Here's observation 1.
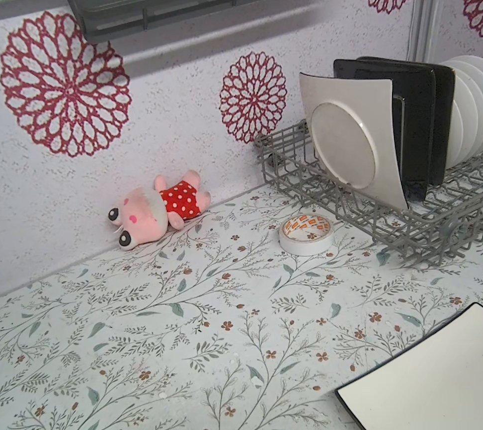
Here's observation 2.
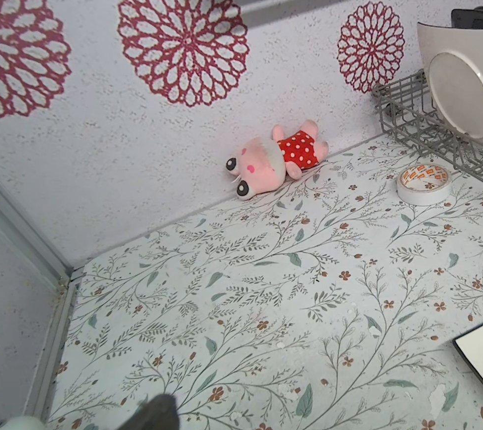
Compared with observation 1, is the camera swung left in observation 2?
yes
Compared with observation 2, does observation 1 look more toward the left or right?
right
